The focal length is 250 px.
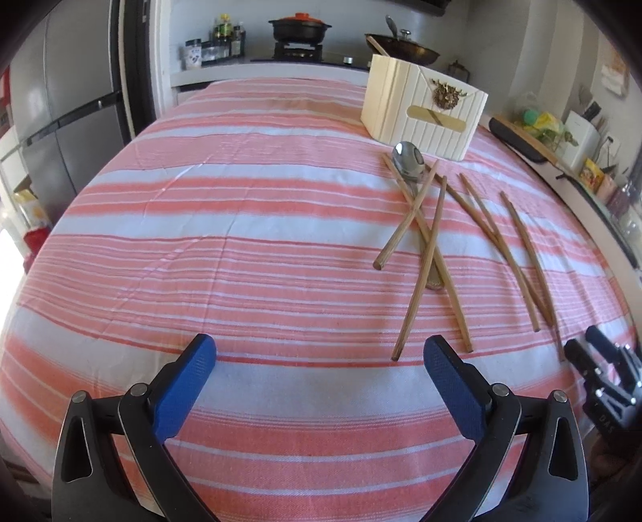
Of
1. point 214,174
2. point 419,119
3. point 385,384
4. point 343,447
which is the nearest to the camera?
point 343,447

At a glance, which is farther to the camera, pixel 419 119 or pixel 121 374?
pixel 419 119

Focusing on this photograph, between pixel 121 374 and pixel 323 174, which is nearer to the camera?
pixel 121 374

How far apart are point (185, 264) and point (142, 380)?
0.077 m

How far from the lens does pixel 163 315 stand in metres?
0.116

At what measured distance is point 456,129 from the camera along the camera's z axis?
27.3 cm

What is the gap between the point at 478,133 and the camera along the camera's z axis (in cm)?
50.0

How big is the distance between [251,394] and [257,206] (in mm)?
135

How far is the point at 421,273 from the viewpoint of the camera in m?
0.160

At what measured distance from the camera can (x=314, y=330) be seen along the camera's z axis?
0.410ft

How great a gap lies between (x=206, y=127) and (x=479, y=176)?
0.405 m

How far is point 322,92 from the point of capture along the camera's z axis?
0.475 meters

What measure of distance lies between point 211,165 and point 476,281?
10.23 inches

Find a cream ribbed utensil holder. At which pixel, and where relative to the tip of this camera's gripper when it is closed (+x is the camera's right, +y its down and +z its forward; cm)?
(421, 111), offset (13.5, -23.7, 12.8)

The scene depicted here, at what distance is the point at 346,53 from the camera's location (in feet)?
2.953

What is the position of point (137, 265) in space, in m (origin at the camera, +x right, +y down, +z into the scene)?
(-0.122, 0.000, 0.134)

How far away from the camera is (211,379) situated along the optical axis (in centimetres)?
10.0

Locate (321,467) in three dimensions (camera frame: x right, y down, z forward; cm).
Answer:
(0.1, 8.7, 8.0)

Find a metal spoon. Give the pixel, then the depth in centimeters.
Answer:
(408,159), 24.7 centimeters
